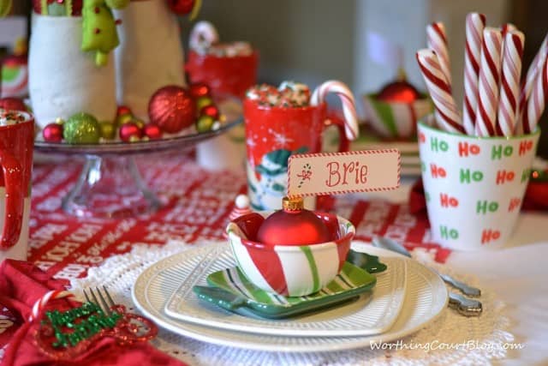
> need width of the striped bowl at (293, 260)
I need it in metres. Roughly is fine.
0.10 m
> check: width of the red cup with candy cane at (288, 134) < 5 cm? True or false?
False
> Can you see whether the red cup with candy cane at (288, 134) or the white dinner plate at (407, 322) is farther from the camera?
The red cup with candy cane
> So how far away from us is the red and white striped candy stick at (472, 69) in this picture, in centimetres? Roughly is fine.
131 cm
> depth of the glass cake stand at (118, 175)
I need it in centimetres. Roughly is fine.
146 cm
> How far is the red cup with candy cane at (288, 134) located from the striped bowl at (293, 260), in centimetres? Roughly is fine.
29 cm
